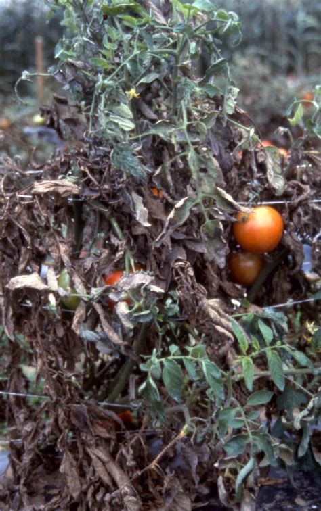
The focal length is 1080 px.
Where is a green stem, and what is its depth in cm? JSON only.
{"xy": [127, 367], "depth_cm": 162.6}
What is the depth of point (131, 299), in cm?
140.0
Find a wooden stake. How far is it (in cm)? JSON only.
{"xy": [39, 68], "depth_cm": 437.4}
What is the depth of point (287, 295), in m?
1.663
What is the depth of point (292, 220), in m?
1.612
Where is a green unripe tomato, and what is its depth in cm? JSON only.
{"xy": [67, 287], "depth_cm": 147.1}
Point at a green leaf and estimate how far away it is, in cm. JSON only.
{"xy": [243, 478], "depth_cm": 139.9}
